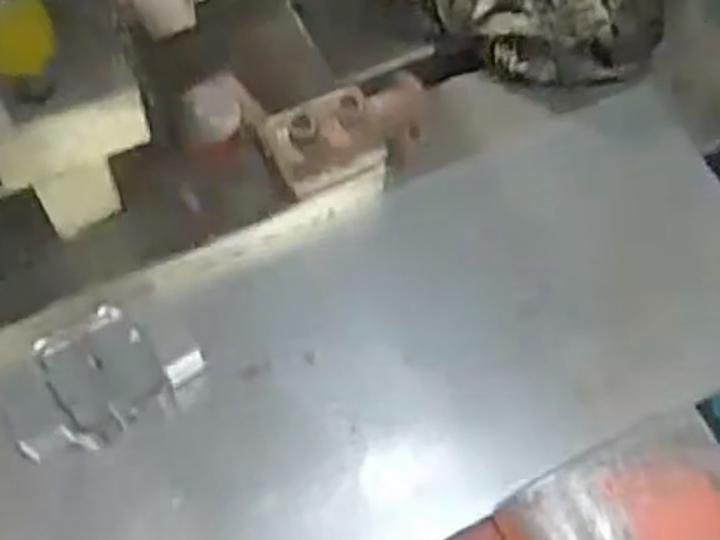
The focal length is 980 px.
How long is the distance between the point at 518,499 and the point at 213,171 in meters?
0.251

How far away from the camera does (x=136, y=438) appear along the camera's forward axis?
0.536 m

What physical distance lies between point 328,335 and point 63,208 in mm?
163

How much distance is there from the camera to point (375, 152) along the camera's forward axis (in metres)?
0.561

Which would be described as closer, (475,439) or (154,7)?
(475,439)

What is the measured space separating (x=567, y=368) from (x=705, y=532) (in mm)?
119

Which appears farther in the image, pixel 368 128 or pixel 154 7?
pixel 154 7

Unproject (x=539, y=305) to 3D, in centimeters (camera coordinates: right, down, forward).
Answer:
(10.7, 2.1, 58.3)

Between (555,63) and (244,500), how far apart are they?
33.4 cm

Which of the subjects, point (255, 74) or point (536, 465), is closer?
point (536, 465)

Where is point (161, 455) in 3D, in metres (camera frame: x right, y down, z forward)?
(-0.109, 0.102, 0.537)

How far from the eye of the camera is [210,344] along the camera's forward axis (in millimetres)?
557

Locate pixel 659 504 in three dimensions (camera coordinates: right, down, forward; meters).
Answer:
(0.155, 0.121, 0.506)

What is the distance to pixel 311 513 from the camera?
535 mm

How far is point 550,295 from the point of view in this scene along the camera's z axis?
1.921 feet

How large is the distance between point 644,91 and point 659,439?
234 millimetres

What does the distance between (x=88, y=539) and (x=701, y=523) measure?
1.051 ft

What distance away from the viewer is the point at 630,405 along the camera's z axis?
22.07 inches

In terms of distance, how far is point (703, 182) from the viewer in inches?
24.11

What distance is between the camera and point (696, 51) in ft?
2.149

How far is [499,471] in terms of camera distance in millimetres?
538
